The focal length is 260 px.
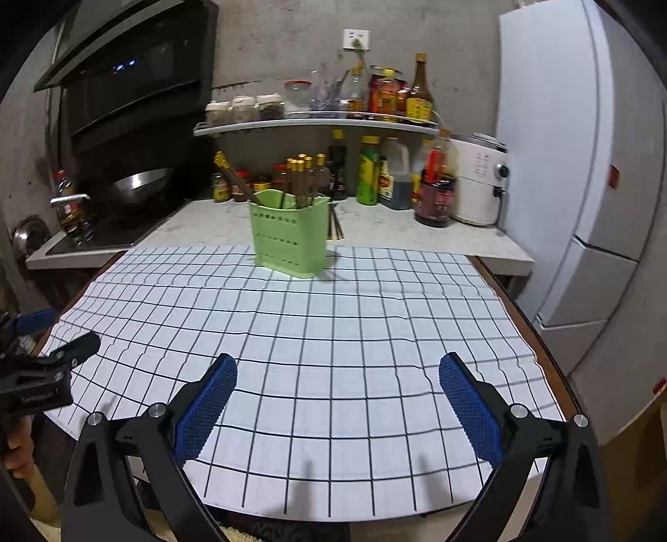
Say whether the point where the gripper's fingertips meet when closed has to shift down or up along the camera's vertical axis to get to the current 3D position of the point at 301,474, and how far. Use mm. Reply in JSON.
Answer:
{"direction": "down", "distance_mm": 146}

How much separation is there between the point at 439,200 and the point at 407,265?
0.29m

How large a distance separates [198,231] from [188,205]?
1.113ft

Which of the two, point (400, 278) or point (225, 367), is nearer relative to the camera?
point (225, 367)

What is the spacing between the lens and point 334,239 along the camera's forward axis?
612 mm

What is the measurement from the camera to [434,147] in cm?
61.9

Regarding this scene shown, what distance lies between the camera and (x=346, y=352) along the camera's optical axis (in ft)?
1.08

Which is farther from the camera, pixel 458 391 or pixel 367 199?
pixel 367 199

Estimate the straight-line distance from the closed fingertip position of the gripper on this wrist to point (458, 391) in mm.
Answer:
63

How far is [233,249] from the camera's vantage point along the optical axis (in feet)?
1.83

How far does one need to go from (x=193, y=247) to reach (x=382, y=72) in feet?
2.52

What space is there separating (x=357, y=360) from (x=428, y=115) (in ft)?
2.47

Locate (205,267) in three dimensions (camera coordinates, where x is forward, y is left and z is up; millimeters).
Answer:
(488, 275, 36)

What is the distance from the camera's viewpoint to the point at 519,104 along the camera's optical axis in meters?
0.54

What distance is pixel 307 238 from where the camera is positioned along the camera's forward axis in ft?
1.41

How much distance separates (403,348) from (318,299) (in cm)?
15.9

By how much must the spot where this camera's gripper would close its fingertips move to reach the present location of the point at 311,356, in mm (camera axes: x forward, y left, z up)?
(193, 33, -56)

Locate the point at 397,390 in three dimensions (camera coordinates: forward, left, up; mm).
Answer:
(280, -72, -125)

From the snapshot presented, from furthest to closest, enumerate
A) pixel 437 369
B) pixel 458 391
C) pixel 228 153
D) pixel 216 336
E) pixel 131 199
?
pixel 228 153 > pixel 131 199 > pixel 216 336 > pixel 437 369 > pixel 458 391

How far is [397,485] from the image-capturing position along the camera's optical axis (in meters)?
0.19

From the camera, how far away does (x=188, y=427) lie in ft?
0.20

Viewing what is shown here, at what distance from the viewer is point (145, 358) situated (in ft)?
0.93

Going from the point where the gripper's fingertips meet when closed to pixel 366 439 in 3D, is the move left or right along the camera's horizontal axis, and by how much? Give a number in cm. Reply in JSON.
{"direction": "right", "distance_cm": 2.9}

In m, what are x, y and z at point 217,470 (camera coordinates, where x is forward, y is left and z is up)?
(0.185, 0.119, -0.185)

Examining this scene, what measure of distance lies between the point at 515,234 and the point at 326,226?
67.2 cm

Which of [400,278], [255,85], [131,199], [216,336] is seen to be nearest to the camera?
[216,336]

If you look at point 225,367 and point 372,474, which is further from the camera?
point 372,474
